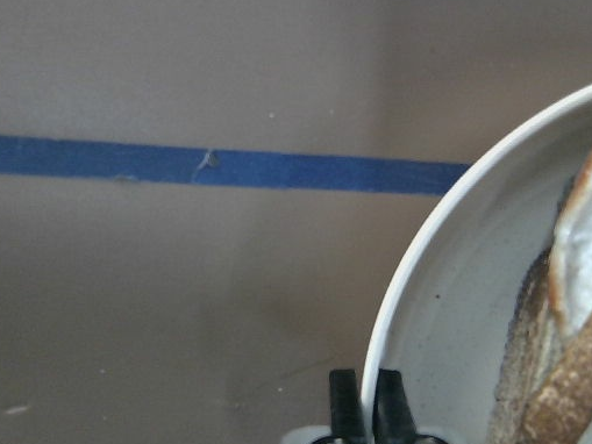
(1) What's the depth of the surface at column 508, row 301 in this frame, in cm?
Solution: Roughly 19.0cm
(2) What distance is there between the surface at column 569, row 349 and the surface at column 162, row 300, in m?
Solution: Roughly 0.125m
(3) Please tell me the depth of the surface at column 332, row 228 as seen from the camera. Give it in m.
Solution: Roughly 0.155m
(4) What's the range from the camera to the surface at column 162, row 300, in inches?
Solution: Roughly 6.1in
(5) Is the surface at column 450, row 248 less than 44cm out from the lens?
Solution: Yes
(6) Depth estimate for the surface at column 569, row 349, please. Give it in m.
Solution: Roughly 0.167m
